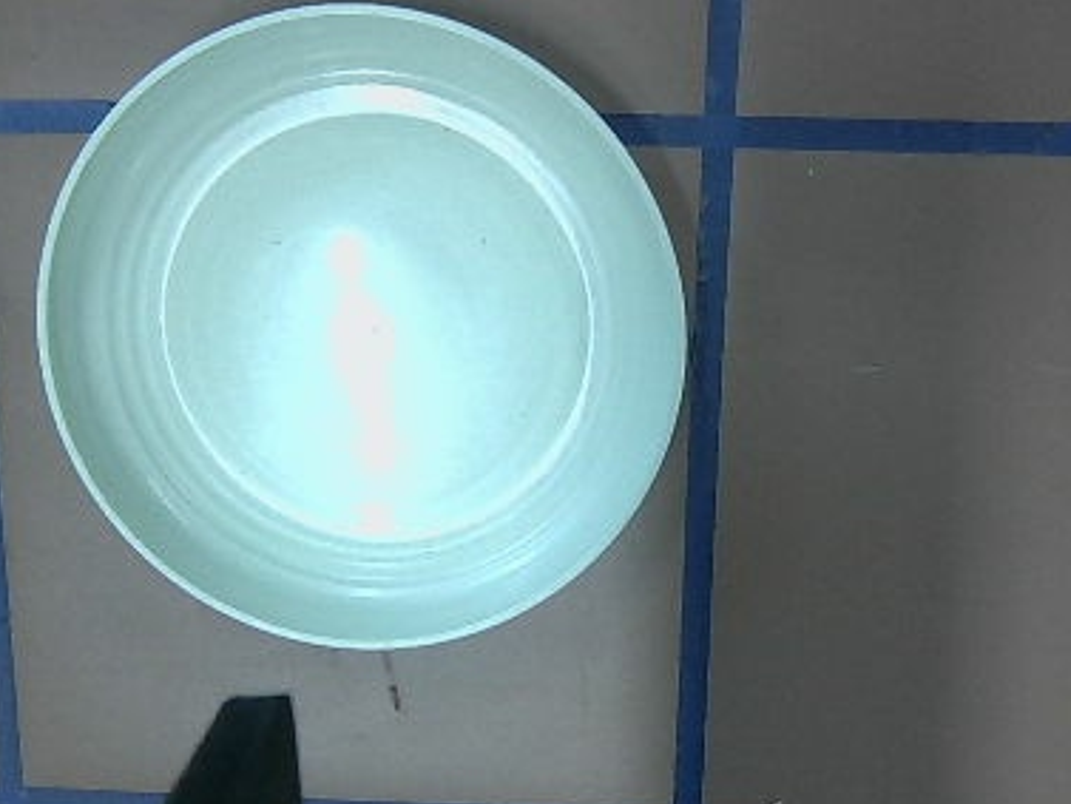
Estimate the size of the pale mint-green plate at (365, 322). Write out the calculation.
True size ~ 19.7 cm
Opposite edges: (38, 328), (686, 328)
Size in pixels = 686 - 38 = 648 px
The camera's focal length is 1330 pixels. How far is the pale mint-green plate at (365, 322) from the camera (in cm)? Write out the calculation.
Depth = focal length * true size / size in pixels = 1330 * 19.7 / 648 = 40.4 cm
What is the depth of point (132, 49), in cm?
41.1
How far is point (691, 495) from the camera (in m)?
0.435
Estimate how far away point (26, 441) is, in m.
0.439
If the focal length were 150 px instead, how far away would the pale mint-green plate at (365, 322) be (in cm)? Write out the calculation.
Depth = focal length * true size / size in pixels = 150 * 19.7 / 648 = 4.6 cm
